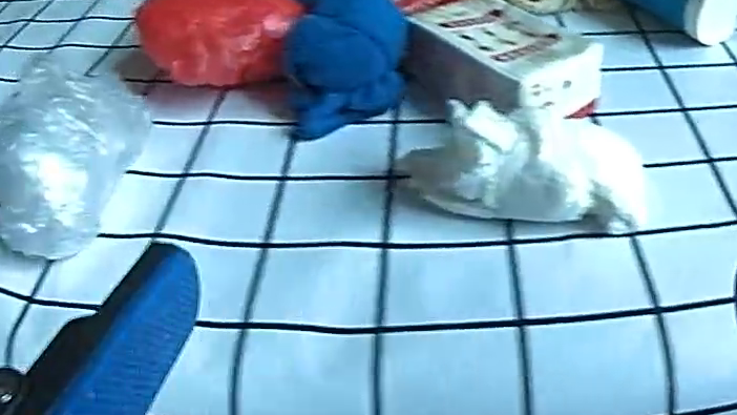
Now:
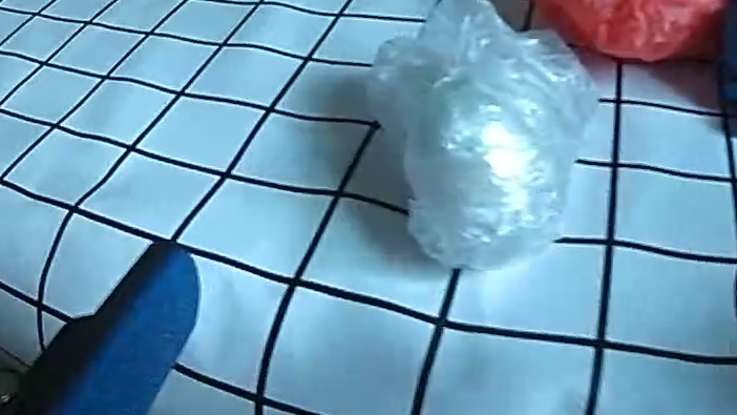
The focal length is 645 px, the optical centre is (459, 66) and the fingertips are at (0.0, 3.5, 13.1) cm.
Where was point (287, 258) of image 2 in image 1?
out of view
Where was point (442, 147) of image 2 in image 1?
[0, 170]
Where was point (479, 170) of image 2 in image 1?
[21, 183]
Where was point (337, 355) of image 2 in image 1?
out of view
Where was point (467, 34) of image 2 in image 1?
[35, 84]
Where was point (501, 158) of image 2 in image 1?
[39, 173]
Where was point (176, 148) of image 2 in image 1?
out of view
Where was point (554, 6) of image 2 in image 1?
[145, 51]
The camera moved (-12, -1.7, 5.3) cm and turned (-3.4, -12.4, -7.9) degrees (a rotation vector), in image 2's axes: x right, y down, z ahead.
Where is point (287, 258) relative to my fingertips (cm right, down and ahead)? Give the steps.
Same point in image 1: out of view, so can't triangulate
Depth ≈ 18.7 cm
Right of the camera ≈ -5.3 cm
Down from the camera ≈ 5.9 cm
Offset = (right, down, depth) - fingertips = (-5.3, 5.9, 18.7) - (0.0, 3.5, 13.1) = (-5.3, 2.4, 5.6) cm
If I closed now, would that point be between the fingertips? no
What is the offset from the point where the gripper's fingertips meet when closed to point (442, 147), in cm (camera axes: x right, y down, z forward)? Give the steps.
Same point in image 1: (0, 170)
Lens distortion: too large to triangulate
Depth ≈ 17.0 cm
Right of the camera = (x - centre x) × depth / focal length = (442 - 459) × 17.0 / 645 = -0.4 cm
Down from the camera = (y - centre y) × depth / focal length = (147 - 66) × 17.0 / 645 = 2.1 cm
Offset = (right, down, depth) - fingertips = (-0.4, 2.1, 17.0) - (0.0, 3.5, 13.1) = (-0.4, -1.4, 3.9) cm
If I closed now, would that point be between the fingertips? no
